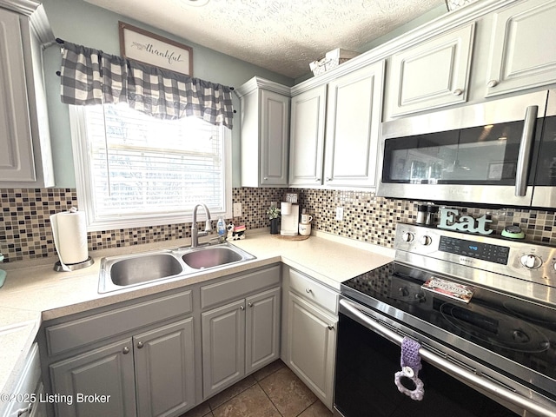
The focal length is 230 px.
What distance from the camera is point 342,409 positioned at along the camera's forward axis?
4.06 feet

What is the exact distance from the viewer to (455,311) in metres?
0.96

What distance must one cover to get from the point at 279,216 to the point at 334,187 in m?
0.76

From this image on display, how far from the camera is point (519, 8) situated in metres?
0.90

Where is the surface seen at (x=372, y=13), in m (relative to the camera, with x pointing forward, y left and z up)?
(1.41, -0.58, 1.19)

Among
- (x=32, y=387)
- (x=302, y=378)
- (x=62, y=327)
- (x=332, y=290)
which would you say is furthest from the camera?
(x=302, y=378)

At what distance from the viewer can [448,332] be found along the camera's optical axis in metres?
0.82

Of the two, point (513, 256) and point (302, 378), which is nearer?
point (513, 256)

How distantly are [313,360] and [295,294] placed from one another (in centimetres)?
41

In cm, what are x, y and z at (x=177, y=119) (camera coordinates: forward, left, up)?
(169, 73, 65)

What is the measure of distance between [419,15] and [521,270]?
154cm

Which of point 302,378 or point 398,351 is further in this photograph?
point 302,378

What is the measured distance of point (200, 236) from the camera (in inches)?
72.3

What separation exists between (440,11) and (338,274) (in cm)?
165

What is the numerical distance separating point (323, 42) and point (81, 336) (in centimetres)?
226

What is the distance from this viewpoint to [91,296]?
1.02 m

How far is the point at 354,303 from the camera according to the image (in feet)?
3.68

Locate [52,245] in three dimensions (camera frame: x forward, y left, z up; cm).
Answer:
(136, 133, -22)

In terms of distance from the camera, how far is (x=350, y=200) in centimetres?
187

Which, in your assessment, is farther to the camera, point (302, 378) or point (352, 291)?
point (302, 378)

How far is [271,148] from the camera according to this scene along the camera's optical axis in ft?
6.34

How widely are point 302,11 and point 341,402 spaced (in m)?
2.25

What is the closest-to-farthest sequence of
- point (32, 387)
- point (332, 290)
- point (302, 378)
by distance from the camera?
point (32, 387), point (332, 290), point (302, 378)
